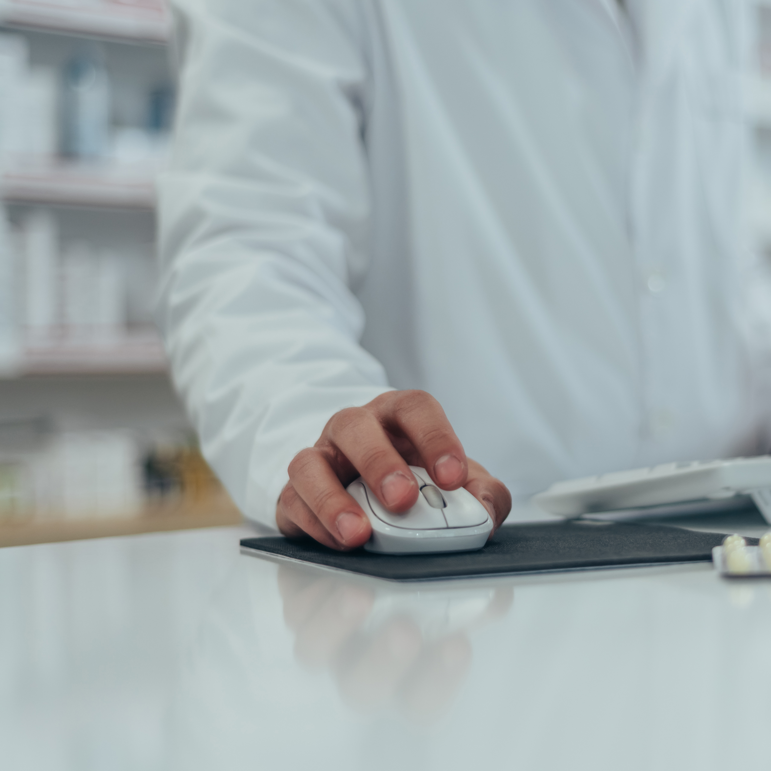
Q1. How far off is the white computer mouse from whoever took this picture? Use inches. Answer in JSON.
A1. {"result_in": 39.2}

